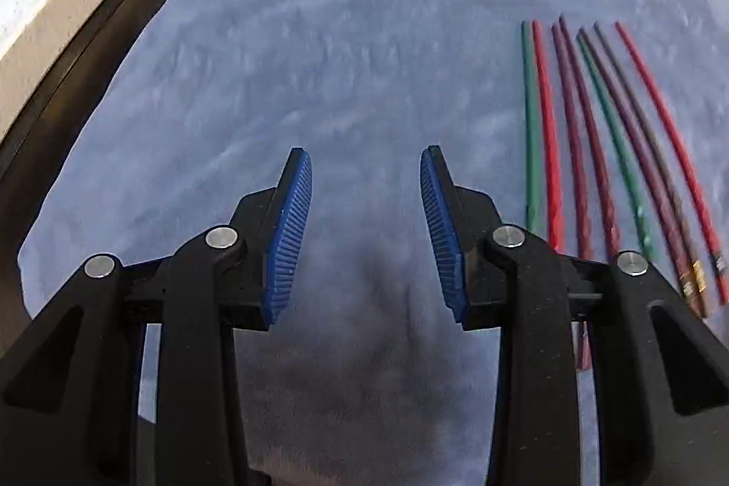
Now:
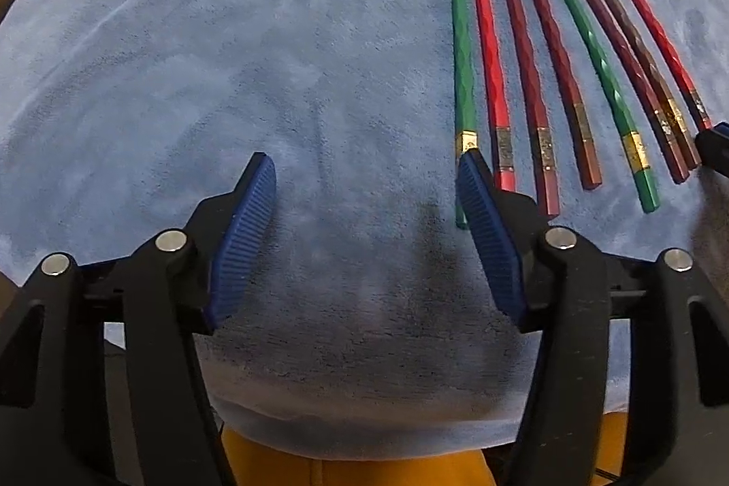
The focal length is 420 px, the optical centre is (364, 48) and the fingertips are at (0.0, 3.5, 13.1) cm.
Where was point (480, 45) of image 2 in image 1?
[548, 225]
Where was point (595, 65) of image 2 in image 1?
[639, 237]
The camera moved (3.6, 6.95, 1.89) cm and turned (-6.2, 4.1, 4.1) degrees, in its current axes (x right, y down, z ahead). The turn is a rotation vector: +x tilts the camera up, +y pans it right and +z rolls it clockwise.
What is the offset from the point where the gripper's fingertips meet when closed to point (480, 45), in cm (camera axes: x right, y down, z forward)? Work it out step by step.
In image 1: (548, 225)
Lens distortion: too large to triangulate
Estimated depth ≈ 19.8 cm
Right of the camera = (x - centre x) × depth / focal length = (480 - 364) × 19.8 / 420 = 5.5 cm
Down from the camera = (y - centre y) × depth / focal length = (45 - 48) × 19.8 / 420 = -0.1 cm
Offset = (right, down, depth) - fingertips = (5.5, -0.1, 19.8) - (0.0, 3.5, 13.1) = (5.5, -3.6, 6.7) cm
Would the fingertips close on that exact spot? no
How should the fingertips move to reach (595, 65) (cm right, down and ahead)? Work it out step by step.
In image 1: (639, 237)
Lens distortion: too large to triangulate
Estimated depth ≈ 19.5 cm
Right of the camera ≈ 12.0 cm
Down from the camera ≈ 0.9 cm
Offset = (right, down, depth) - fingertips = (12.0, 0.9, 19.5) - (0.0, 3.5, 13.1) = (12.0, -2.6, 6.4) cm
Would the fingertips close on that exact spot? no
